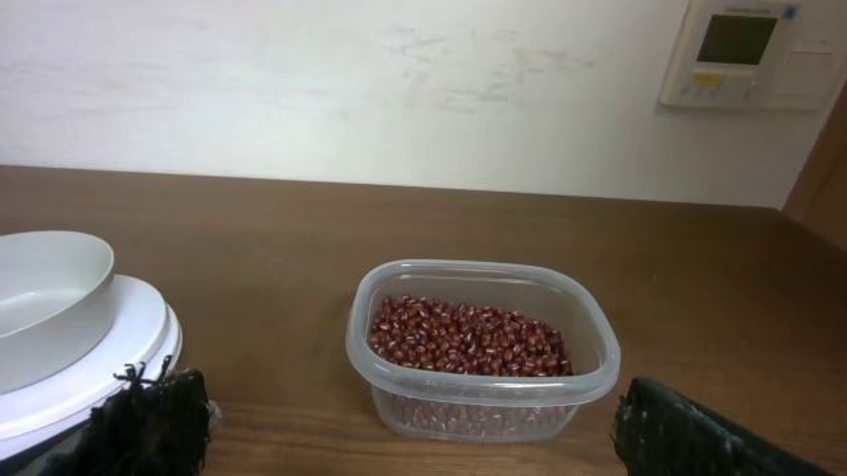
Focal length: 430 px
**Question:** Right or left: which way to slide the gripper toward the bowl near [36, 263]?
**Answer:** left

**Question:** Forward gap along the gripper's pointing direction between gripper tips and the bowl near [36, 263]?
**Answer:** ~18.7 cm

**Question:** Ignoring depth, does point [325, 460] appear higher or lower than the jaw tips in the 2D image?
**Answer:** lower

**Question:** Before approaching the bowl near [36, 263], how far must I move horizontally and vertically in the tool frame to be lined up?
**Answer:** 26.8 cm to the left, then 6.8 cm down

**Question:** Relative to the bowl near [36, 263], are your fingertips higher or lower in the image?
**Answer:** lower

